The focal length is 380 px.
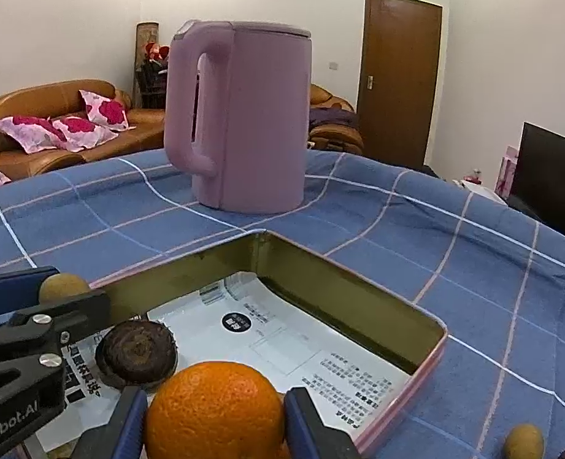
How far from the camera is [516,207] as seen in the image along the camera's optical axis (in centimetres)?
180.8

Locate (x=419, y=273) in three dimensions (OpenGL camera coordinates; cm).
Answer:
(13.2, -3.7, -34.1)

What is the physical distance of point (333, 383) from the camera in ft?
0.660

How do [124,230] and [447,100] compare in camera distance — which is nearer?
[124,230]

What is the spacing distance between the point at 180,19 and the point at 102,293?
4685 mm

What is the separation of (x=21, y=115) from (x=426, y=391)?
9.343 ft

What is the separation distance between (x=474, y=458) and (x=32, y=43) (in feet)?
11.568

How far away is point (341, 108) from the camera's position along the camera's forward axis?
3742 mm

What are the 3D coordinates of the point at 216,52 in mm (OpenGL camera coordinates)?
(-58, 182, -350)

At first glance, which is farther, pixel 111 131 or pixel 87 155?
pixel 111 131

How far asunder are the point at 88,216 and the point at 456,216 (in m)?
0.400

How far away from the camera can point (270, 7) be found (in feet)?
12.474

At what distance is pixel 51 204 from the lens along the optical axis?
1.157 feet

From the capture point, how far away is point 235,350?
0.216m

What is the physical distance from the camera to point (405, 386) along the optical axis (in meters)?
0.144

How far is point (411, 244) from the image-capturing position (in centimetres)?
38.8

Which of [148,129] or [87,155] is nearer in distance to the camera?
[87,155]
